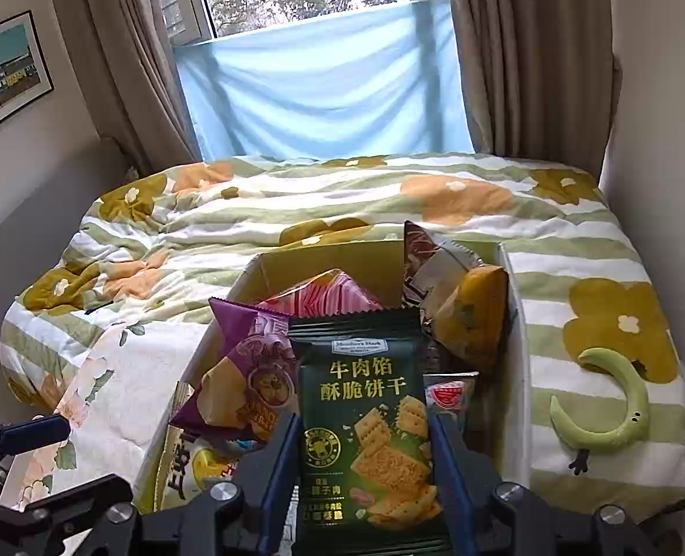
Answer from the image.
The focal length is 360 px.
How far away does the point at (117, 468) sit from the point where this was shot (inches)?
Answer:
12.5
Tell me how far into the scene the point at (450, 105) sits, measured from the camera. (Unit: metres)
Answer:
1.259
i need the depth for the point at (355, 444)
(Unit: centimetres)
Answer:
10.4
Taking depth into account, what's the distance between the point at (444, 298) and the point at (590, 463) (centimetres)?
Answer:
37.3
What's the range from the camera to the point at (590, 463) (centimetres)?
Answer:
36.2
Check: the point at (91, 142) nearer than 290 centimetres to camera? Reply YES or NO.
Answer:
YES
